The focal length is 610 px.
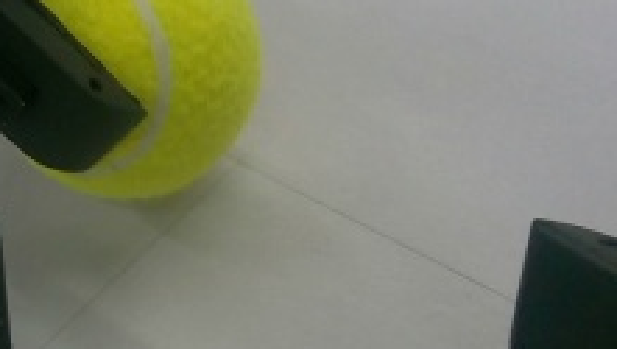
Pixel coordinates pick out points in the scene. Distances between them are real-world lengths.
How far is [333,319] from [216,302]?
0.03 metres

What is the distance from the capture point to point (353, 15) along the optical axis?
252mm

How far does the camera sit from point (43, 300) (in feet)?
0.50

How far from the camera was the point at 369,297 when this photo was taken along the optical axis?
0.528ft

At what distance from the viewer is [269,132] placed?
202mm

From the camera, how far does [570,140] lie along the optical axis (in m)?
0.21

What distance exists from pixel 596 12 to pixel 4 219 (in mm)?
229

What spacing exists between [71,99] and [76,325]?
0.214ft

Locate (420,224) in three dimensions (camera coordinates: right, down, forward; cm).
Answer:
(3.1, 1.5, 17.9)

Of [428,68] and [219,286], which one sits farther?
[428,68]

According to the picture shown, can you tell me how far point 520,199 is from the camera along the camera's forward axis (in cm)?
18.7

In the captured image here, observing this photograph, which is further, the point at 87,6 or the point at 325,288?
the point at 325,288

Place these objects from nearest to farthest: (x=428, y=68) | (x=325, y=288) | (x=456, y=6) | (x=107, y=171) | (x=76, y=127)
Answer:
(x=76, y=127) → (x=107, y=171) → (x=325, y=288) → (x=428, y=68) → (x=456, y=6)

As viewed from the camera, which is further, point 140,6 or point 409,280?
point 409,280

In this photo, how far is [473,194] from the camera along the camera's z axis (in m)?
0.19

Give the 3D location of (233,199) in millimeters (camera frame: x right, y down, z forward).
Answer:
(-23, 8, 182)

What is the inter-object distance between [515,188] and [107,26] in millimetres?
125

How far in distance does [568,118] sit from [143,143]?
0.14 m

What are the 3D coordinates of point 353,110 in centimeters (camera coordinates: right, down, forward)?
(1.4, -2.1, 21.2)

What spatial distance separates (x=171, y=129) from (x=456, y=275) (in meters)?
0.08

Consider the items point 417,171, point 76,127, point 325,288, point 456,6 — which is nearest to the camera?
point 76,127

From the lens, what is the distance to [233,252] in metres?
0.17

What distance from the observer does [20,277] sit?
0.515 ft
